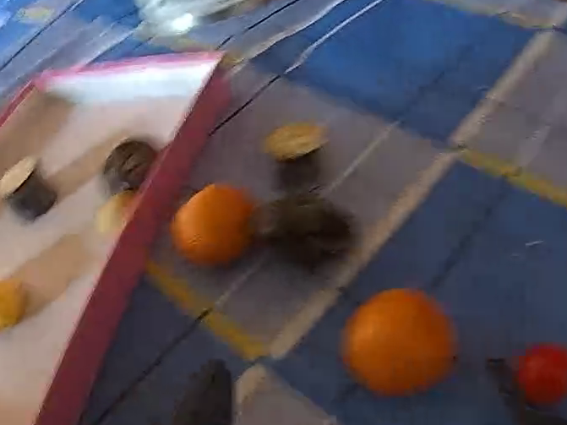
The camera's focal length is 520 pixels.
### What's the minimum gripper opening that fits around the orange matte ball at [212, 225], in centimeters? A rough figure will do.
Edge to edge, the orange matte ball at [212, 225] spans 4 cm.

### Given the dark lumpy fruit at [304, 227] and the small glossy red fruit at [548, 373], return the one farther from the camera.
For the dark lumpy fruit at [304, 227] versus the small glossy red fruit at [548, 373], the deeper object is the dark lumpy fruit.

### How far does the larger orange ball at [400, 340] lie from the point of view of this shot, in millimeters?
Measured from the camera, the larger orange ball at [400, 340] is 186 mm away.

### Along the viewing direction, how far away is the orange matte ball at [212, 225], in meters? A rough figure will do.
The camera sees the orange matte ball at [212, 225] at a depth of 0.23 m.

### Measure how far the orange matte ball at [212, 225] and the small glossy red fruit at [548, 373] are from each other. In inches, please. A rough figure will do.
The distance from the orange matte ball at [212, 225] to the small glossy red fruit at [548, 373] is 6 in.

